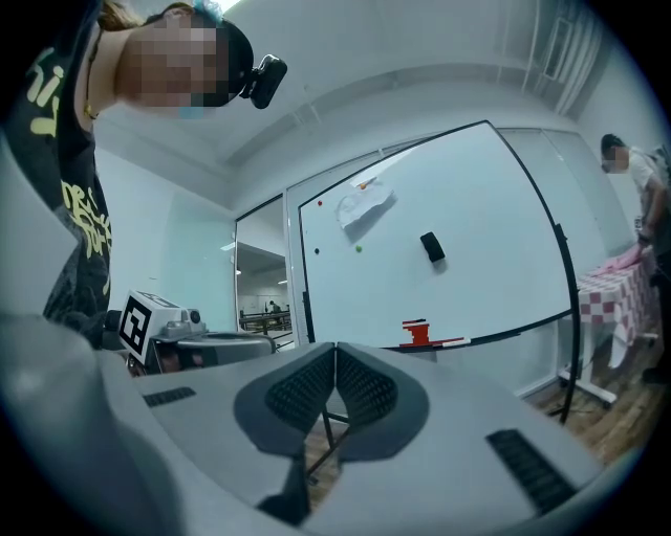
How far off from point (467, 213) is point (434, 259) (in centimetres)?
22.3

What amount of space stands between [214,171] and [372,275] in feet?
8.763

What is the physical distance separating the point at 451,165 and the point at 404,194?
0.246m

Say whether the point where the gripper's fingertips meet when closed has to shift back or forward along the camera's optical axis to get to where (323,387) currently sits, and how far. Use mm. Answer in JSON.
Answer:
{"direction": "back", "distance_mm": 22}

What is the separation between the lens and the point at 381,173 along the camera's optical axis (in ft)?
2.276

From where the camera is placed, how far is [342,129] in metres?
1.493

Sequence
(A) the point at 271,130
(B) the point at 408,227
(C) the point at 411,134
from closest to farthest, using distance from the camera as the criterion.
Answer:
(B) the point at 408,227
(C) the point at 411,134
(A) the point at 271,130

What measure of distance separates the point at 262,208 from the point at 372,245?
162.8 centimetres

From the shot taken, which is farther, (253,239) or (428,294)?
(253,239)

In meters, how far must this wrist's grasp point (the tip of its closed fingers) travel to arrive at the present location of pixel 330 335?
0.696

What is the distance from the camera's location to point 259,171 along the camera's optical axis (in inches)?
72.86

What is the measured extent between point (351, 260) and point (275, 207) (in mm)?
1476

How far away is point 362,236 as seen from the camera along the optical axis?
71.4 cm

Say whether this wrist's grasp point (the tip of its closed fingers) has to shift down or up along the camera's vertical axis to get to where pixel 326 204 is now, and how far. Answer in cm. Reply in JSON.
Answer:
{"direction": "up", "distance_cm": 40.0}

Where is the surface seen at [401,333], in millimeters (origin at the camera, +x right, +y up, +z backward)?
(259, -266, -560)

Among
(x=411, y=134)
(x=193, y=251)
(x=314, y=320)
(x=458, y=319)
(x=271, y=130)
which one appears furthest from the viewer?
(x=271, y=130)

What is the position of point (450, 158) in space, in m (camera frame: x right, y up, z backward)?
(0.500, 0.463, -0.512)

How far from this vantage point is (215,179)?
1.818 meters

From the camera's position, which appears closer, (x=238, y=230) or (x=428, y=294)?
(x=428, y=294)

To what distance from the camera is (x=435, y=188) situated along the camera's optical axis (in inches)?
21.52

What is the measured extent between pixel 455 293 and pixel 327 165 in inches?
61.93

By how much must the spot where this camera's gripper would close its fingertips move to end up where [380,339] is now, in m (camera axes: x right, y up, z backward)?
(0.195, -0.255, -0.496)

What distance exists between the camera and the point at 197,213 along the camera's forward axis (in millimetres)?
1418

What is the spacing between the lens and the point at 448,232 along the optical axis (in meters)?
0.509

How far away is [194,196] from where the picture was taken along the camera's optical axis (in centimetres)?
140.3

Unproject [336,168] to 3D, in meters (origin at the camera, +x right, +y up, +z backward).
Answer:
(0.015, 0.968, -1.418)
